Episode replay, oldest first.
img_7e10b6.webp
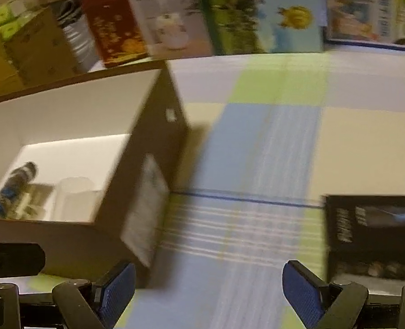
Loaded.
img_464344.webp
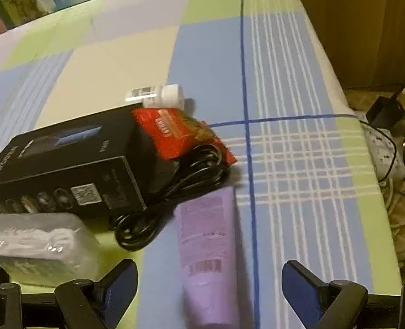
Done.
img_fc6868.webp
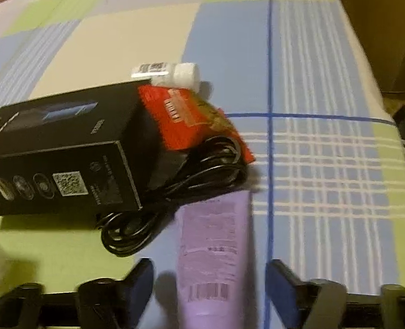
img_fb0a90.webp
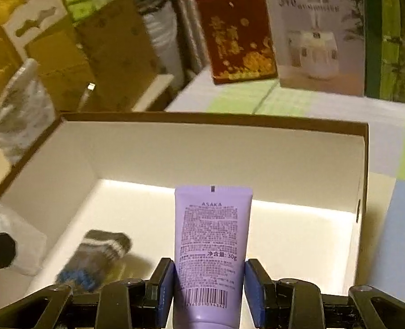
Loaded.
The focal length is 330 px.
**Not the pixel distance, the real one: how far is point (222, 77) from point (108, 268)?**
Approx. 36.6 centimeters

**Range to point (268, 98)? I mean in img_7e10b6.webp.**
Approx. 48.8 centimeters

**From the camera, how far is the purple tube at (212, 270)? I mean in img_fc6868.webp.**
Approx. 15.0 centimeters

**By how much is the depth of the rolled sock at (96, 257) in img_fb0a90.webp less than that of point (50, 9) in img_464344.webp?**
21.6 centimeters

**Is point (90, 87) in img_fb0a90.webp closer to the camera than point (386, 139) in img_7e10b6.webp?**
No

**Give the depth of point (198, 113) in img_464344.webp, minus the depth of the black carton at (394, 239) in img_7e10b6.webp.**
5.8 centimeters

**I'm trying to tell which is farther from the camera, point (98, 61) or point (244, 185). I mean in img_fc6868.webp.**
Point (98, 61)

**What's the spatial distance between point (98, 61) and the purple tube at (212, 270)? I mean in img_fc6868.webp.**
Approx. 23.7 centimeters

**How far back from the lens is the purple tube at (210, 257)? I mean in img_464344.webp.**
Approx. 18.6 centimeters

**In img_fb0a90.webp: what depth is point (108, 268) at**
Approx. 28.6 centimeters

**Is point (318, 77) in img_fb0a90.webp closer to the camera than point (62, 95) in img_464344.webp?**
No

